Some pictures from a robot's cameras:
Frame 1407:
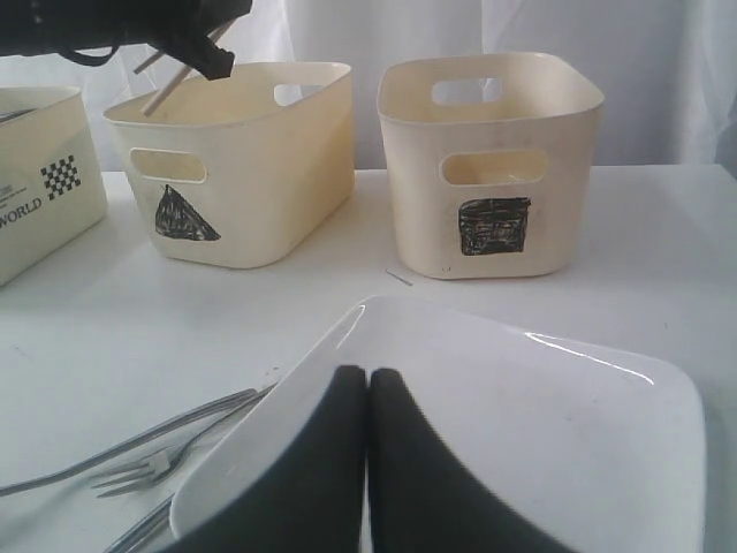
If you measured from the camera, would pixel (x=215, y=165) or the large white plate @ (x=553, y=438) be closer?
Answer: The large white plate @ (x=553, y=438)
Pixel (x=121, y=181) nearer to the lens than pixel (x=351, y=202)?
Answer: No
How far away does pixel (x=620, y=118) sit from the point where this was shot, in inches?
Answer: 29.0 inches
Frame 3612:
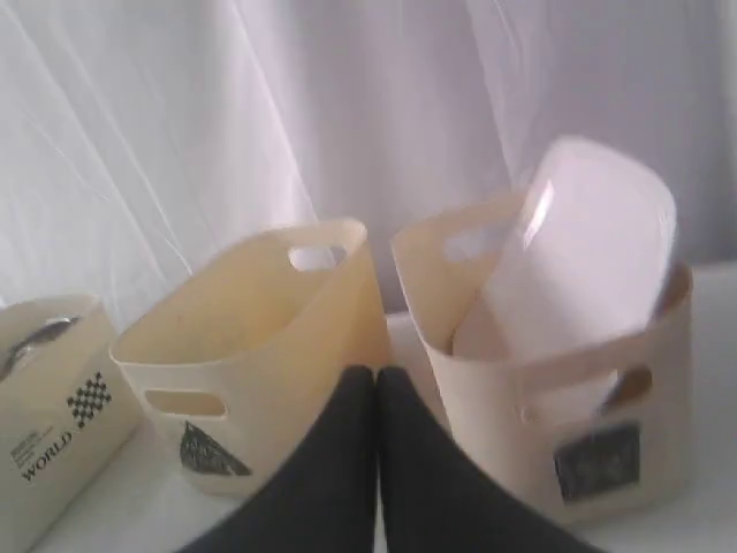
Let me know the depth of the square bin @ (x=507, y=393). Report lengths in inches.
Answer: 13.2 inches
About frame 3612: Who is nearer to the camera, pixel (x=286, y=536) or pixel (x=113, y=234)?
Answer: Pixel (x=286, y=536)
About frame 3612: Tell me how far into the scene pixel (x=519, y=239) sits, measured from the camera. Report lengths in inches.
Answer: 21.9 inches
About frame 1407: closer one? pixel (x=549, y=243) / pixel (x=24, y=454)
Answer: Pixel (x=24, y=454)
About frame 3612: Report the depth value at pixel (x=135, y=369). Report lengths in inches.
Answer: 16.5 inches
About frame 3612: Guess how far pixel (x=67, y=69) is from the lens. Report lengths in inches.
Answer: 25.6 inches
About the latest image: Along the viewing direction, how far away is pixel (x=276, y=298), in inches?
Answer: 25.6 inches
